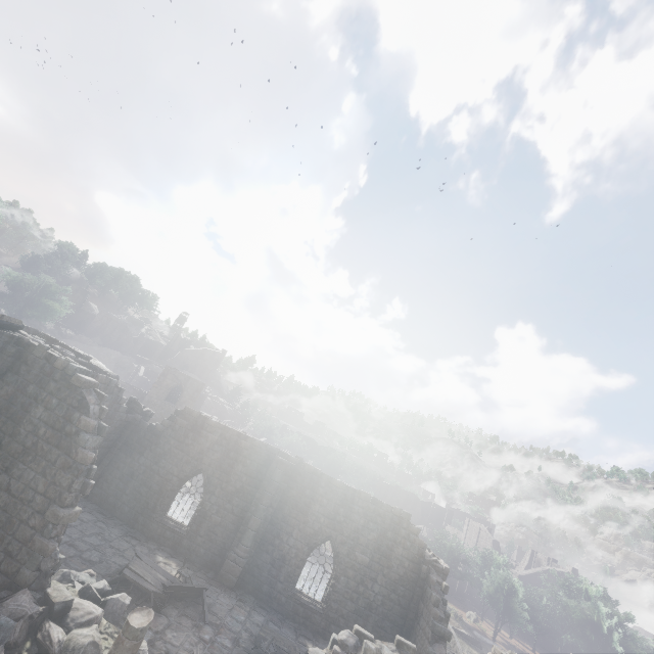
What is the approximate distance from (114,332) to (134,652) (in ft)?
272

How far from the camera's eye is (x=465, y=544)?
75688mm

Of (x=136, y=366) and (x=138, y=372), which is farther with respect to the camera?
(x=136, y=366)

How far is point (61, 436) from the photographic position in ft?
35.6

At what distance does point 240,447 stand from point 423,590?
40.3 feet

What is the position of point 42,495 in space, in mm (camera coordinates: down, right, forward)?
(5245, -8880, 10203)

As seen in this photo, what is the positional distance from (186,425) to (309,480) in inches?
324

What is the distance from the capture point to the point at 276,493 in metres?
18.5

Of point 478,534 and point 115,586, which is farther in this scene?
point 478,534

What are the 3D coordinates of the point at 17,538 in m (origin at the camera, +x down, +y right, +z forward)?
(6.33, -9.27, 9.80)

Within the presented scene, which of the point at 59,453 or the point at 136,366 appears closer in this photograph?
the point at 59,453

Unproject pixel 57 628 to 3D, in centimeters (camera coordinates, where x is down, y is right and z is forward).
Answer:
(807, -719, 873)

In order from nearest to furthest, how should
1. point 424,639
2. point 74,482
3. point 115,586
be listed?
point 74,482 → point 115,586 → point 424,639

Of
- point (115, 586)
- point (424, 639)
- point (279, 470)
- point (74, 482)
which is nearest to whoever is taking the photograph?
point (74, 482)

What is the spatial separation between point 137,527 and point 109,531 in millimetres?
1805

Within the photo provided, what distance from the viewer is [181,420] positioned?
20.3m

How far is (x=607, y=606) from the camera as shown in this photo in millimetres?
44219

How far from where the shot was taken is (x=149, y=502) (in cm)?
1869

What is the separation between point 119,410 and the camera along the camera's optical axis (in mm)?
18766

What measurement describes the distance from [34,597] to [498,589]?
5499cm

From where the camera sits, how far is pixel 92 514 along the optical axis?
1739 cm

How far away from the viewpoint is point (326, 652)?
9.09 meters

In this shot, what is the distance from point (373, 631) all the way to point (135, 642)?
575 inches
